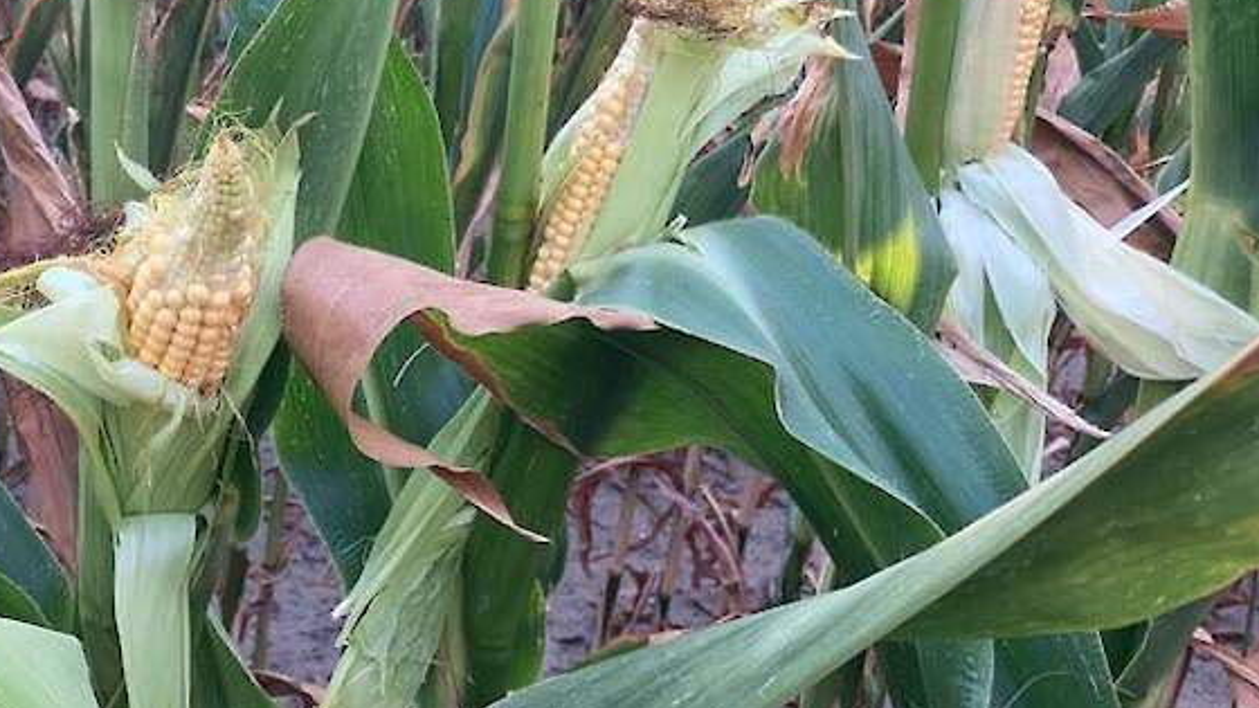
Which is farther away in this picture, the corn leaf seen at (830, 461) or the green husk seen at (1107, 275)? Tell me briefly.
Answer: The green husk is more distant.
